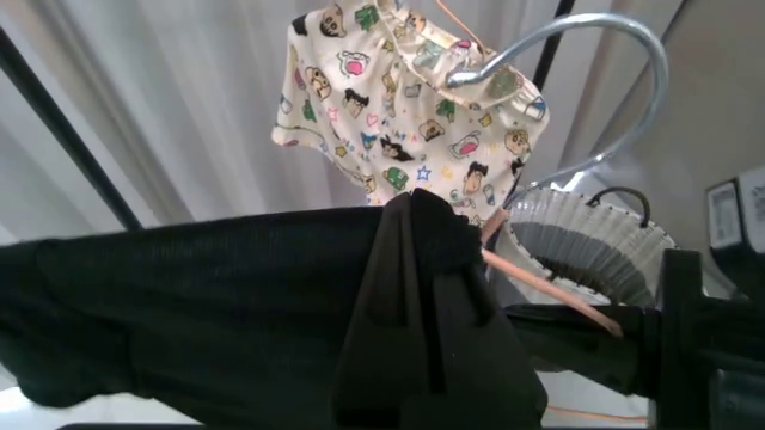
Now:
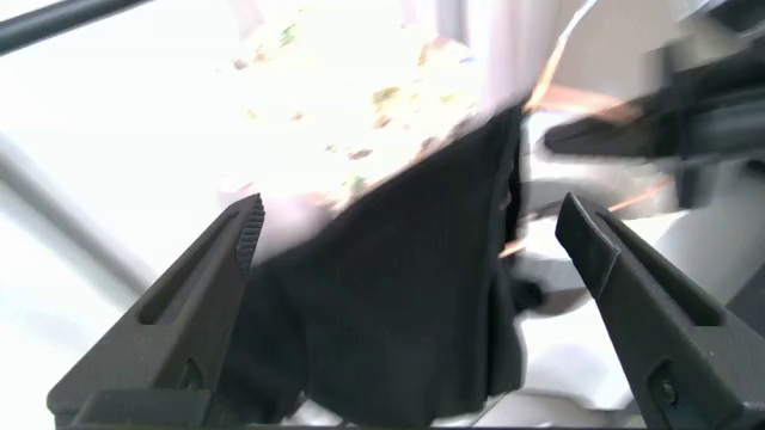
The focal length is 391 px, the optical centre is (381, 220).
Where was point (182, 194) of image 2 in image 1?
[225, 129]
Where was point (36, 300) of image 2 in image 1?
[61, 183]
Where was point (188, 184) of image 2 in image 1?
[234, 122]
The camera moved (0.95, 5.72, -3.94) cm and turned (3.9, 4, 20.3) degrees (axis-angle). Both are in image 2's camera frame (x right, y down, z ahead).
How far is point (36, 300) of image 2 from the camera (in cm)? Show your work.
Same point in image 1: (61, 183)
Lens distortion: small
With the camera's turn undone = (61, 183) rotated by (-3.9, -4, -20.3) degrees = (23, 334)
Parallax in y = 334 - 300 = 34 px
Pixels from centre = 334 - 220 = 114 px
Depth = (focal length * move down - pixels from centre * move ahead) / parallax = (391 * 5.72 - 114 * (-3.94)) / 34 = (2236.52 - (-449.16)) / 34 = 2685.68 / 34 = 79.0 cm
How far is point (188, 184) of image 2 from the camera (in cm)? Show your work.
Same point in image 1: (234, 122)
Lens distortion: small
With the camera's turn undone = (234, 122) rotated by (-3.9, -4, -20.3) degrees = (183, 209)
Parallax in y = 209 - 184 = 25 px
Pixels from centre = 209 - 220 = -11 px
Depth = (focal length * move down - pixels from centre * move ahead) / parallax = (391 * 5.72 - (-11) * (-3.94)) / 25 = (2236.52 - 43.34) / 25 = 2193.18 / 25 = 87.7 cm
